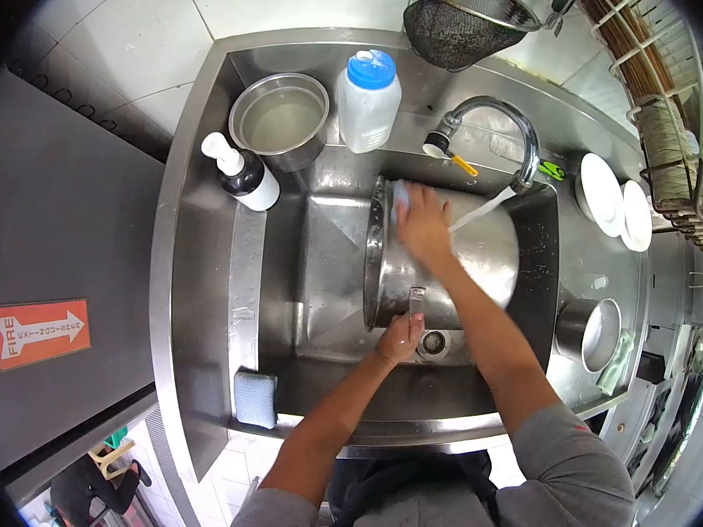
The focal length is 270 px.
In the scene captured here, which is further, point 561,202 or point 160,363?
point 561,202

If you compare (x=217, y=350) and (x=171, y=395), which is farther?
(x=217, y=350)

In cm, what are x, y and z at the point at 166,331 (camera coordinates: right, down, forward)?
(-23.1, 8.1, 27.0)

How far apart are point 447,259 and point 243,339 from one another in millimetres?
377

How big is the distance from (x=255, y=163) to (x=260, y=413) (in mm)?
416

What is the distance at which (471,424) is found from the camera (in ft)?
3.193

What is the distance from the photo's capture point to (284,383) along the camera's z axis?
2.408ft

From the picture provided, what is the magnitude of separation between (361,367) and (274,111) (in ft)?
1.595

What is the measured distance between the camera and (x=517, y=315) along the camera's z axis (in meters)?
0.615

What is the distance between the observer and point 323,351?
2.601ft

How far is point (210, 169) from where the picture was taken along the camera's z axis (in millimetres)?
341

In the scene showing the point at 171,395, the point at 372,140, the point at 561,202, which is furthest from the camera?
the point at 561,202

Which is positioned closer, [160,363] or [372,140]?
[160,363]

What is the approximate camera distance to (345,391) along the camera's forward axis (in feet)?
1.312

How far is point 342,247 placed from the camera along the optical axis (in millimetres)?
828

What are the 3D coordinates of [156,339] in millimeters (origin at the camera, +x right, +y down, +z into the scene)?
(-249, 93, 268)

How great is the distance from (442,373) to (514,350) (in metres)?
0.535

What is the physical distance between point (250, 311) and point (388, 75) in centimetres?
42.5

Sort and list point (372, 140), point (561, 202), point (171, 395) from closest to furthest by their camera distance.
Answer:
1. point (171, 395)
2. point (372, 140)
3. point (561, 202)

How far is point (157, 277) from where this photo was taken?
27.0 cm

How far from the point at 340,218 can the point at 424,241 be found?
0.436m

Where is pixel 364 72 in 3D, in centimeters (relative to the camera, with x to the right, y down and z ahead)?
(1.4, -23.3, 26.7)

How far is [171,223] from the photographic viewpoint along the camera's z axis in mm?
274
